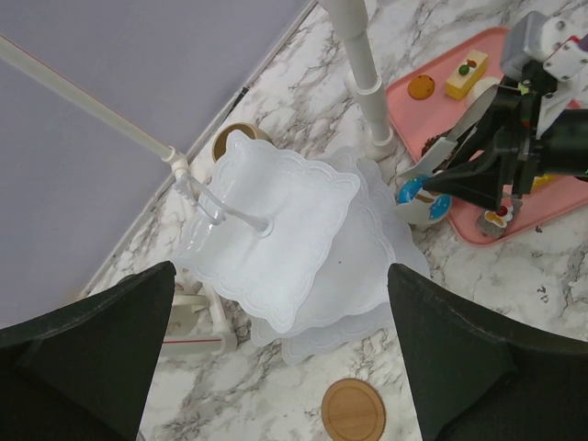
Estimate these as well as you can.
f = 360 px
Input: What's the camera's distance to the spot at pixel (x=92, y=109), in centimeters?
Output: Approximately 55cm.
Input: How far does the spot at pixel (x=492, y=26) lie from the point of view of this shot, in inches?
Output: Approximately 23in.
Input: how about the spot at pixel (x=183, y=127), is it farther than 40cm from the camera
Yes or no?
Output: Yes.
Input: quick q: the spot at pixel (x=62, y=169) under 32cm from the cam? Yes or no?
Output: No.
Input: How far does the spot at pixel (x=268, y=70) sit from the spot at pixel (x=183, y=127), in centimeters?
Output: Approximately 21cm.
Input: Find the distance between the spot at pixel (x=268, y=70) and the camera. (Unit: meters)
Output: Approximately 0.73m.
